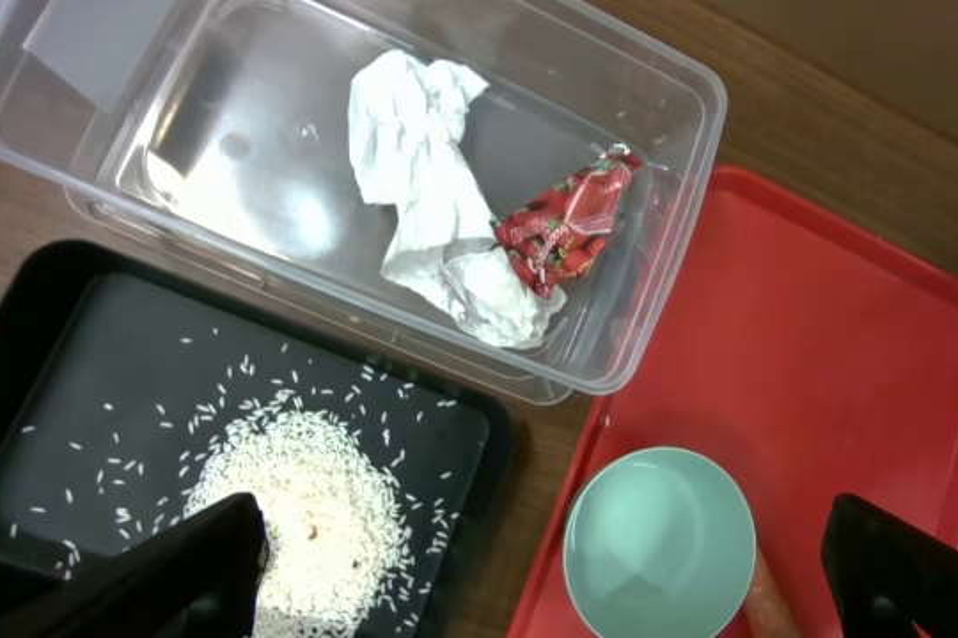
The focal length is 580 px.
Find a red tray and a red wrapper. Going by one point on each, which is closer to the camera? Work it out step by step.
Red tray: pixel (825, 364), depth ~ 42.0 cm
Red wrapper: pixel (554, 233), depth ~ 35.8 cm
Depths: 35.8 < 42.0
Answer: red wrapper
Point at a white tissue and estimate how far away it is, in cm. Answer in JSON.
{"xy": [412, 98], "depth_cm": 33.4}
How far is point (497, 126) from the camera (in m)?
0.379
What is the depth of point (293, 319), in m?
0.345
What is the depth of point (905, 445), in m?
0.428
